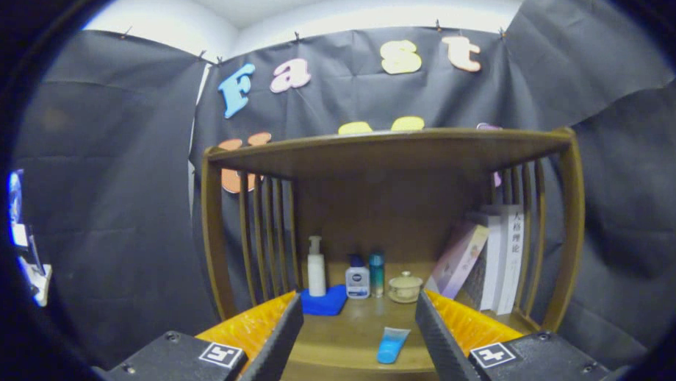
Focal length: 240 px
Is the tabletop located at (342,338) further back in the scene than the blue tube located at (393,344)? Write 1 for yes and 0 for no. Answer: 1
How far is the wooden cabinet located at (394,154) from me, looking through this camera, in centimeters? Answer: Maybe 37.0 cm.
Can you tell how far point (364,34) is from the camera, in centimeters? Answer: About 107.0 cm.
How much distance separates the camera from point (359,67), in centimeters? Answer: The camera is 104.1 cm from point (359,67).
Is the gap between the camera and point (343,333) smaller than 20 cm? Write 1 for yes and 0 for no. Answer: 0
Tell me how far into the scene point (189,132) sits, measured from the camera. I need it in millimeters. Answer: Close to 1133 mm.
